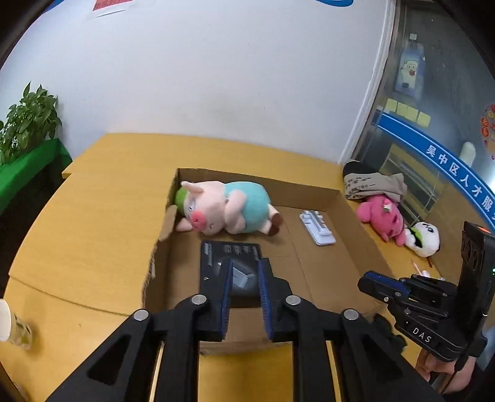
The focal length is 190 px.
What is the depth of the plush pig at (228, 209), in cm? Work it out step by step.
Physical span ≈ 9.4 cm
Endpoints: (228, 232), (229, 183)
Span in the image = √((229 − 228)² + (232 − 183)²) = 49 px
Distance = focal length × physical span ÷ span in the image = 190 × 9.4 ÷ 49 = 36.4 cm
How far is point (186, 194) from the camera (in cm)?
34.2
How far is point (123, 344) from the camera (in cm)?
4.8
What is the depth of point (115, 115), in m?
0.657
